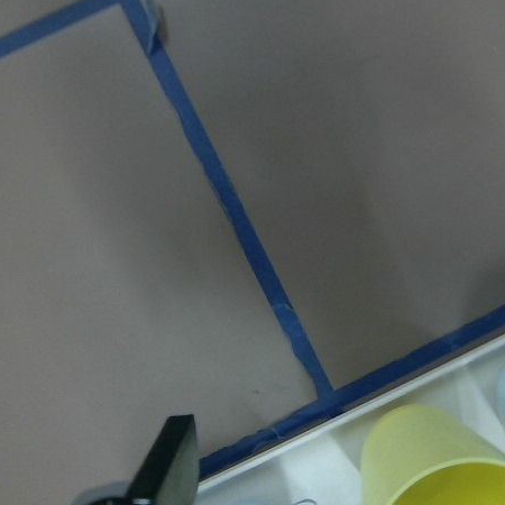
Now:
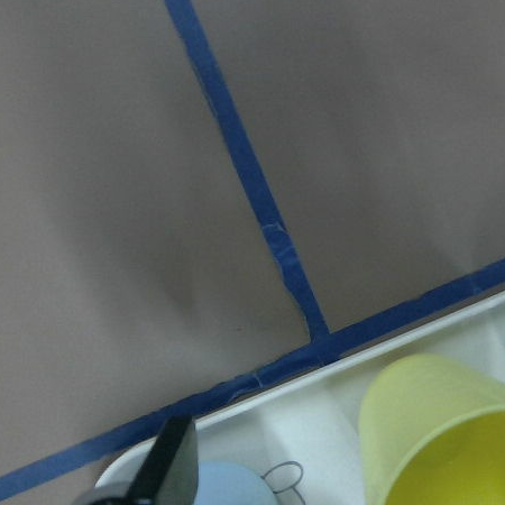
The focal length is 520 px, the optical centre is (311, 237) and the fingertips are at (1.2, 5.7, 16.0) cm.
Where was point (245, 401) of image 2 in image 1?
[266, 452]
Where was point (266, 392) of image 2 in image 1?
[283, 443]
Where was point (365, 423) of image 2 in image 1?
[366, 466]
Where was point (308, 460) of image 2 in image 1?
[321, 497]
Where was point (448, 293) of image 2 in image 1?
[430, 351]
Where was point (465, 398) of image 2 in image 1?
[446, 447]
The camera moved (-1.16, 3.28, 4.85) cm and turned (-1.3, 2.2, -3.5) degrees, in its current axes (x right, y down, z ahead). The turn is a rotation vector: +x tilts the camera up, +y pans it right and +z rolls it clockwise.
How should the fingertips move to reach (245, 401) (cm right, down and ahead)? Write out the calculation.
Match in image 1: (266, 452)
Lens distortion: small
Corrected for the turn = (266, 452) rotated by (1.3, -2.2, 3.5) degrees = (234, 436)
Parallax in y = 436 - 401 = 35 px
Pixels from centre = 436 - 237 = 199 px
Depth = (focal length * move down - pixels from centre * move ahead) / parallax = (520 * 3.28 - 199 * 4.85) / 35 = (1705.6 - 965.15) / 35 = 740.45 / 35 = 21.2 cm
Right of the camera = (x - centre x) * depth / focal length = (245 - 311) * 21.2 / 520 = -2.7 cm
Down from the camera = (y - centre y) * depth / focal length = (401 - 237) * 21.2 / 520 = 6.7 cm
Offset = (right, down, depth) - fingertips = (-2.7, 6.7, 21.2) - (1.2, 5.7, 16.0) = (-3.9, 1.0, 5.2) cm
Is that point where the fingertips would close? no
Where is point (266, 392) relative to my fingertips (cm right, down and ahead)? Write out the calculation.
Match in image 1: (283, 443)
Lens distortion: small
Corrected for the turn = (283, 443) rotated by (1.3, -2.2, 3.5) degrees = (251, 427)
Parallax in y = 427 - 392 = 35 px
Pixels from centre = 427 - 237 = 190 px
Depth = (focal length * move down - pixels from centre * move ahead) / parallax = (520 * 3.28 - 190 * 4.85) / 35 = (1705.6 - 921.5) / 35 = 784.1 / 35 = 22.4 cm
Right of the camera = (x - centre x) * depth / focal length = (266 - 311) * 22.4 / 520 = -1.9 cm
Down from the camera = (y - centre y) * depth / focal length = (392 - 237) * 22.4 / 520 = 6.7 cm
Offset = (right, down, depth) - fingertips = (-1.9, 6.7, 22.4) - (1.2, 5.7, 16.0) = (-3.1, 1.0, 6.4) cm
Is that point where the fingertips would close? no
